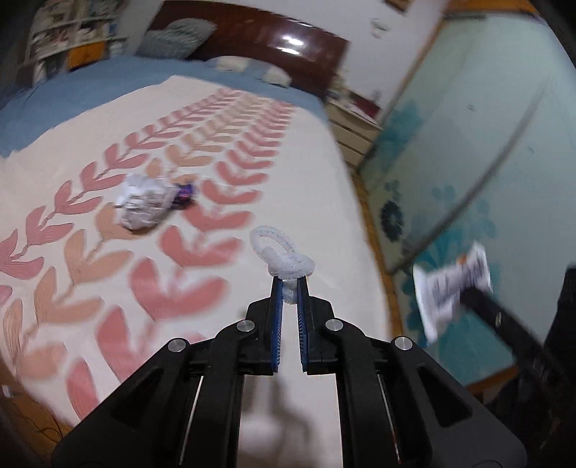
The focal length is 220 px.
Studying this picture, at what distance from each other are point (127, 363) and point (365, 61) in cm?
216.7

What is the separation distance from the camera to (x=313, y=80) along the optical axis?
1.444 m

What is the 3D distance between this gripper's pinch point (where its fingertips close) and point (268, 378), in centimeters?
9.5

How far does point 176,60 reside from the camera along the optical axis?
1029mm

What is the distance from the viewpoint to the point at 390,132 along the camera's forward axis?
1.548m

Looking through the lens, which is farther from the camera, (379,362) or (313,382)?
(313,382)

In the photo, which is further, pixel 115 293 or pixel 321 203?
pixel 321 203

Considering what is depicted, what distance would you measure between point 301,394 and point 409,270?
1.053 meters

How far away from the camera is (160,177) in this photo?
32.0 centimetres

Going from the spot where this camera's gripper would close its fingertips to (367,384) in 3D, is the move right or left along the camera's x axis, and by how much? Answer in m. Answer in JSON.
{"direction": "right", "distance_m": 0.022}

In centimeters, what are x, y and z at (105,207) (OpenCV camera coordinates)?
(-25.8, -3.4, 23.6)

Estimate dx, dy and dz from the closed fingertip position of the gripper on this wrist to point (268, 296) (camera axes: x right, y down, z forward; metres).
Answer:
(-0.019, 0.033, 0.093)

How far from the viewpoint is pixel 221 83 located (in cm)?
85.4

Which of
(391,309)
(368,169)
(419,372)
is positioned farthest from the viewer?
(368,169)

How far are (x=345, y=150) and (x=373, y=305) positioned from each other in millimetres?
1607

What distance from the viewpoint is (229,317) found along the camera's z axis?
0.187 m

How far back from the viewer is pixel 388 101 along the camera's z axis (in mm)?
1638

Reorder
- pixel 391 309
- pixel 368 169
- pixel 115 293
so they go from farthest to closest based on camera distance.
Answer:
pixel 368 169 → pixel 391 309 → pixel 115 293

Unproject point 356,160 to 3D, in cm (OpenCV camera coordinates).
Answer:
(58.1, -59.9, 173.8)

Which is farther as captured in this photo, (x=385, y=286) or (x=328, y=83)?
(x=328, y=83)

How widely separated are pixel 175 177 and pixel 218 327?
0.269m

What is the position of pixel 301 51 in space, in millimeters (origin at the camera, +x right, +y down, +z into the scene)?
(108, -1407, 1318)

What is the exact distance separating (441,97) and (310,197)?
1.382 m

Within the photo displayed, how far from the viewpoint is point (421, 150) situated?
3.706 feet

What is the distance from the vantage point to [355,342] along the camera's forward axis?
0.065m

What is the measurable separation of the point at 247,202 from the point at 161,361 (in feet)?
1.005

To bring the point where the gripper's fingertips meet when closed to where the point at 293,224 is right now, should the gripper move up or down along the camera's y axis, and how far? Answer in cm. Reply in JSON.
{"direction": "up", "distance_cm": 4.5}
